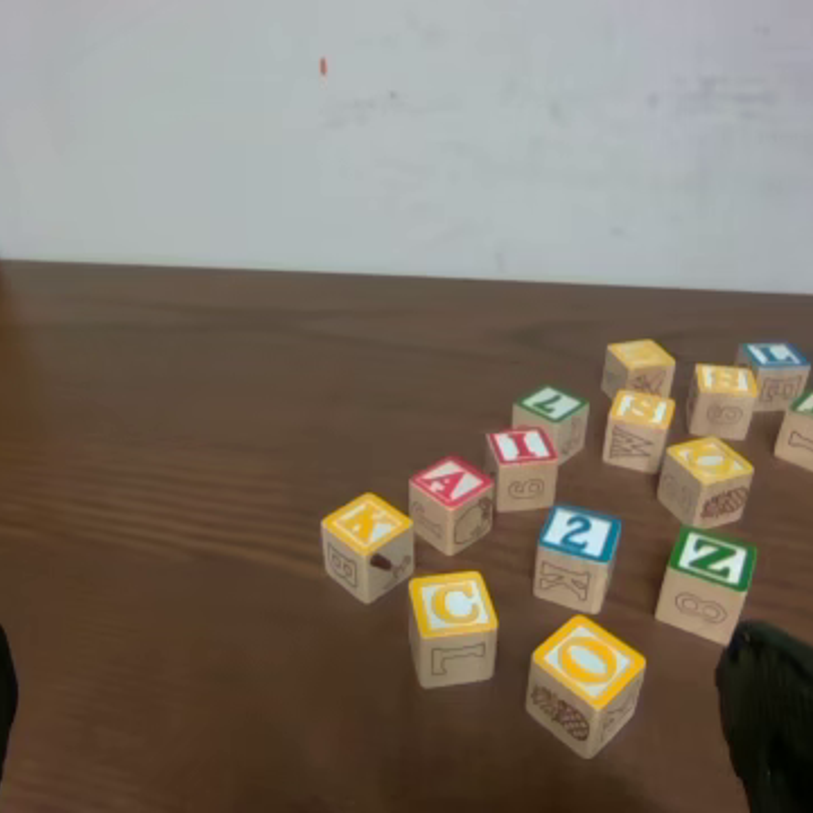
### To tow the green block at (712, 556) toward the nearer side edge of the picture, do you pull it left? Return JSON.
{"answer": "no"}

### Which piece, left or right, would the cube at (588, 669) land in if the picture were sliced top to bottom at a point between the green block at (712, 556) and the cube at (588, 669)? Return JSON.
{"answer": "left"}

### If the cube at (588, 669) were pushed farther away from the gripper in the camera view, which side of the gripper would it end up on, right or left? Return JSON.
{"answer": "right"}

